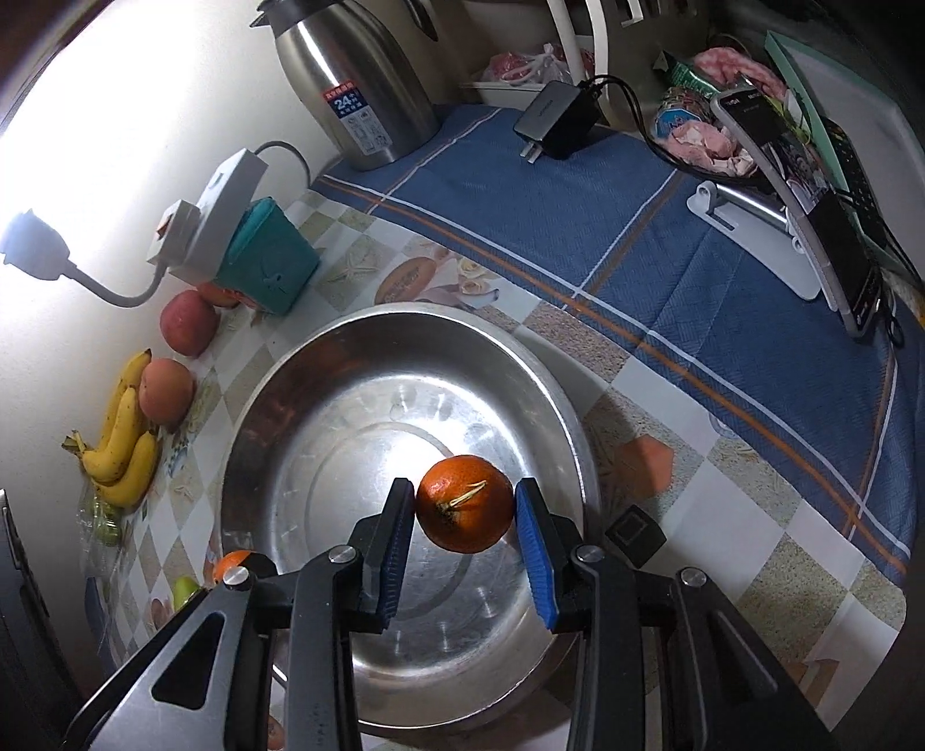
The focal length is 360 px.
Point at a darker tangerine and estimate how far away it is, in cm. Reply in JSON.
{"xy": [466, 506], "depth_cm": 11.1}
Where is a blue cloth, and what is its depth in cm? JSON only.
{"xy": [665, 243], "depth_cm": 18.2}
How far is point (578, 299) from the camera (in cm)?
19.0
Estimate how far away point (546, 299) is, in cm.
19.7
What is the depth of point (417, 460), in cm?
19.0
